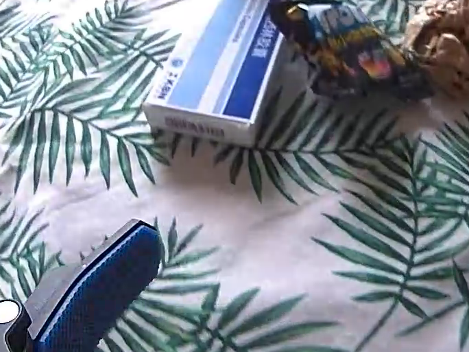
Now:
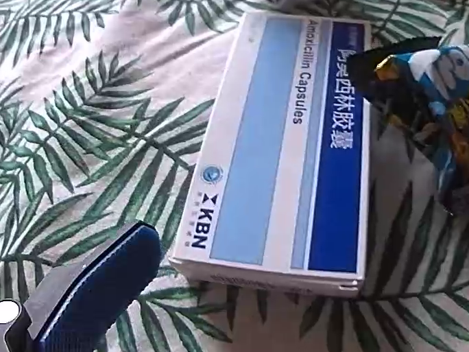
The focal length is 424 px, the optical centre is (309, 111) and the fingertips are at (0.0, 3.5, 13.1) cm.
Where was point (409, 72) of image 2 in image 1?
[306, 15]
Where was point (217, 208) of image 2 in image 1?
[176, 80]
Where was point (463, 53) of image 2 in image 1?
[350, 10]
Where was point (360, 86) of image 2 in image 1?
[278, 24]
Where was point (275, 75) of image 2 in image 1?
[227, 15]
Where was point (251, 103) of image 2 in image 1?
[208, 29]
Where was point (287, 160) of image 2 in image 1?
[223, 60]
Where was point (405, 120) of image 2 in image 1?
[303, 46]
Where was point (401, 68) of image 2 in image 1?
[303, 14]
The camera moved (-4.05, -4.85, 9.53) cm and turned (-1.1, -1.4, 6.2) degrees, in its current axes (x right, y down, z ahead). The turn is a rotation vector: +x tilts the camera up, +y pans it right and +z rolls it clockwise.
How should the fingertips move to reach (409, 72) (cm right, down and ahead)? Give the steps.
Same point in image 1: (306, 15)
Lens distortion: small
Without the rotation = (306, 15) rotated by (1.1, 1.4, -6.2) degrees = (306, 7)
Disparity in x = 306 - 409 = -103 px
Pixels from centre = 306 - 309 = -3 px
Depth = (focal length × move right - pixels from centre × move ahead) / disparity = (424 × (-4.05) - (-3) × 9.53) / (-103) = (-1717.2 - (-28.59)) / (-103) = -1688.61 / (-103) = 16.4 cm
Right of the camera = (x - centre x) × depth / focal length = (409 - 309) × 16.4 / 424 = 3.9 cm
Down from the camera = (y - centre y) × depth / focal length = (72 - 111) × 16.4 / 424 = -1.5 cm
From the fingertips = (right, down, depth) - fingertips = (3.9, -1.5, 16.4) - (0.0, 3.5, 13.1) = (3.9, -5.0, 3.3) cm
Between the fingers? no
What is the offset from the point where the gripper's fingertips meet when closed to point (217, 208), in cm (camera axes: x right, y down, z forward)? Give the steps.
Same point in image 1: (176, 80)
Lens distortion: small
Without the rotation = (176, 80) rotated by (1.1, 1.4, -6.2) degrees = (184, 86)
Disparity in y = 86 - 208 = -122 px
Pixels from centre = 86 - 111 = -25 px
Depth = (focal length × move down - pixels from centre × move ahead) / disparity = (424 × (-4.85) - (-25) × 9.53) / (-122) = (-2056.4 - (-238.25)) / (-122) = -1818.15 / (-122) = 14.9 cm
Right of the camera = (x - centre x) × depth / focal length = (217 - 309) × 14.9 / 424 = -3.2 cm
Down from the camera = (y - centre y) × depth / focal length = (208 - 111) × 14.9 / 424 = 3.4 cm
From the fingertips = (right, down, depth) - fingertips = (-3.2, 3.4, 14.9) - (0.0, 3.5, 13.1) = (-3.2, -0.1, 1.8) cm
Between the fingers? no
